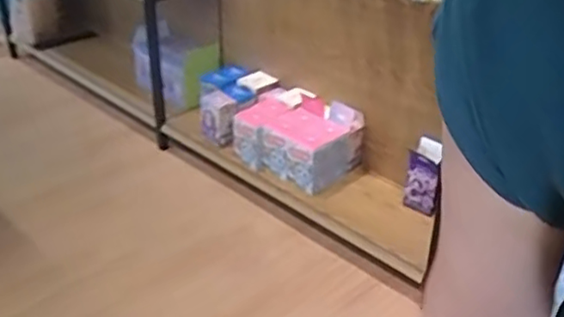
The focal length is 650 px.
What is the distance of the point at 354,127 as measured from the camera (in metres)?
2.139

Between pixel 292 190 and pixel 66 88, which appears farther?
pixel 66 88

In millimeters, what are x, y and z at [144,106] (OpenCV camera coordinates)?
(-553, -207, 2644)

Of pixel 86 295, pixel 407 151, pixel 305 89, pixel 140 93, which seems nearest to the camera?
pixel 86 295

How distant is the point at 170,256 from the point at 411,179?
2.534 feet

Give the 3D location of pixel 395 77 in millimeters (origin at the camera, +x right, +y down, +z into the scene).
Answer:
(350, -249, 1993)

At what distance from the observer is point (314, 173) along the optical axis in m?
2.092

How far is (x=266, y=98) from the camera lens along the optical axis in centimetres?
229.9

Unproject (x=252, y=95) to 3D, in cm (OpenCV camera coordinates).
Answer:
(-10.6, -22.5, 233.9)

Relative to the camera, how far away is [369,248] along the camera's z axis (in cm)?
195.3

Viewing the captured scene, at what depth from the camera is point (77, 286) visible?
1844mm

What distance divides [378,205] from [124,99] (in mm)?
1277

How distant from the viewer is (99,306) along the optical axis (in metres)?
1.772

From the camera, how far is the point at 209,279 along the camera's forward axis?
1965 mm

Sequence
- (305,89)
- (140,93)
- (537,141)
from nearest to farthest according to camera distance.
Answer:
(537,141) → (305,89) → (140,93)

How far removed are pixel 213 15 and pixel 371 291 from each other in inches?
52.62

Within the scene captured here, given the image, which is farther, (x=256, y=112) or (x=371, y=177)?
(x=256, y=112)

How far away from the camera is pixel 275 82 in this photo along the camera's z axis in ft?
7.661

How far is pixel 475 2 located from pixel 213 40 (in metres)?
2.451

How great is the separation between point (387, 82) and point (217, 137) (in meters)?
0.642

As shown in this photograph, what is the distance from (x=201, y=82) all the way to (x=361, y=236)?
36.51 inches

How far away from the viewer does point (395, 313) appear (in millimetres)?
1773

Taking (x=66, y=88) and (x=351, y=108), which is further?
(x=66, y=88)
